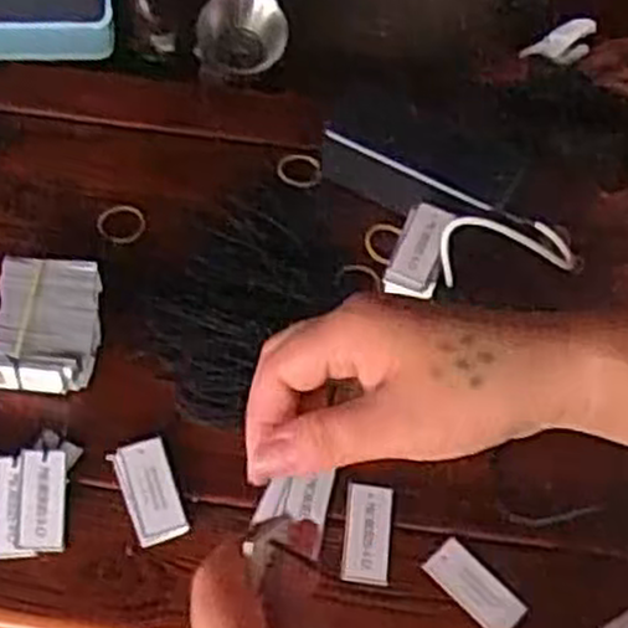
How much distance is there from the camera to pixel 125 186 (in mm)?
671

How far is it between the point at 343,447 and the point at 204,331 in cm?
27.9

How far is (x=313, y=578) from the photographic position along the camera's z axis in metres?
0.529

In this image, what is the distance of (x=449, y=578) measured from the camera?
0.535 meters

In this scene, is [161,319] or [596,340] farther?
[161,319]

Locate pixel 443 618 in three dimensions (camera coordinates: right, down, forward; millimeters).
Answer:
(71, 167, 527)

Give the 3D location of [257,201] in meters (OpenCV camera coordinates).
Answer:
(-0.040, -0.078, 0.672)

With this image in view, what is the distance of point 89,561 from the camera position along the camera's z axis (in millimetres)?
528

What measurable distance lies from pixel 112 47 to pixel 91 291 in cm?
24.5

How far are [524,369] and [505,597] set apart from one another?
0.249 meters

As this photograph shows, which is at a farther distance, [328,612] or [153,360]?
[153,360]

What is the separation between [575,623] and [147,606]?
0.232m

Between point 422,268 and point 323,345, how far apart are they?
27.1cm

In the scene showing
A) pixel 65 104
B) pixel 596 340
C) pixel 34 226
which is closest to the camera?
pixel 596 340

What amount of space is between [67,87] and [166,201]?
0.461ft

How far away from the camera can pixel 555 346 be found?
0.328 meters

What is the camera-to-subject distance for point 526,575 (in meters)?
0.539

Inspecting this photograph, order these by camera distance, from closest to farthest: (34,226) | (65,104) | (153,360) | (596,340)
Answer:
(596,340) < (153,360) < (34,226) < (65,104)

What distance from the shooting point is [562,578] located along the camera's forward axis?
53.6 cm

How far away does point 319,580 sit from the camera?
52.9 centimetres

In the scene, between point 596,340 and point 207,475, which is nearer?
point 596,340

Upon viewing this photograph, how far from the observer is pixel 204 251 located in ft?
2.108

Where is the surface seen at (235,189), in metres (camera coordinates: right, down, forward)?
(-0.056, -0.088, 0.678)
